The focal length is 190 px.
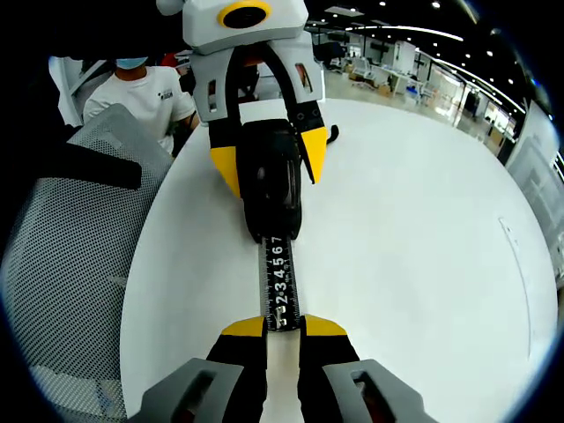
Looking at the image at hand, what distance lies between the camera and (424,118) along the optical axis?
37.5cm

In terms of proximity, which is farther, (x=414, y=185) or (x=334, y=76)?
(x=334, y=76)

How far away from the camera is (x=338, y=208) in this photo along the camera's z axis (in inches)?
7.26

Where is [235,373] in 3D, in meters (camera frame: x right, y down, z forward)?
(-0.017, 0.053, 0.049)

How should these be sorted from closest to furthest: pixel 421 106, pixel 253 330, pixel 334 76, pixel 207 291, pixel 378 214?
1. pixel 253 330
2. pixel 207 291
3. pixel 378 214
4. pixel 421 106
5. pixel 334 76

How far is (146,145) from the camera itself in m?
0.230

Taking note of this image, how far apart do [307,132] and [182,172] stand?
202 millimetres

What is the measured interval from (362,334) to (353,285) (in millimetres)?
41

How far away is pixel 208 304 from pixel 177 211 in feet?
0.395

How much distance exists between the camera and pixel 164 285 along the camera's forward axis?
14.4 centimetres

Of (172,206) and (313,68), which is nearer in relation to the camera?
(313,68)

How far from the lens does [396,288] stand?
13.3 centimetres

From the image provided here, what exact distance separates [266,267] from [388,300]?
10.5cm

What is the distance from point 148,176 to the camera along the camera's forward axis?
0.229 m

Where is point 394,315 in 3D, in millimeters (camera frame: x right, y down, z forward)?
(90, 75, 120)

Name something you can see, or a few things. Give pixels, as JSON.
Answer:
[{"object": "mesh chair", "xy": [79, 221]}]

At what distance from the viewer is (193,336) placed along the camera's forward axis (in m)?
0.119

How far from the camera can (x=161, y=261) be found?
0.520ft
